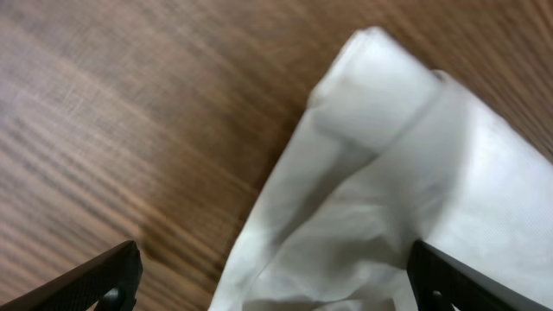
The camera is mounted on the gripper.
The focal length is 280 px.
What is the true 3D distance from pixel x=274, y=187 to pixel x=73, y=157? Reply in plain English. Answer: About 6.4 cm apart.
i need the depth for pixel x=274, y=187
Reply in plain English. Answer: Approximately 9.2 cm.
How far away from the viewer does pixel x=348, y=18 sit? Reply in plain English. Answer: 7.6 cm, roughly.
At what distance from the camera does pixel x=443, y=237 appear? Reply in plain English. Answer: Its depth is about 10.0 cm.
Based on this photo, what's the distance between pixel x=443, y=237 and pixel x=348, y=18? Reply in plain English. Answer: Close to 8.1 cm.
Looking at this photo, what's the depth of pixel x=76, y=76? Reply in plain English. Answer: 7.8 cm.
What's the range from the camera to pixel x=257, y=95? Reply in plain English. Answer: Roughly 8.3 cm.
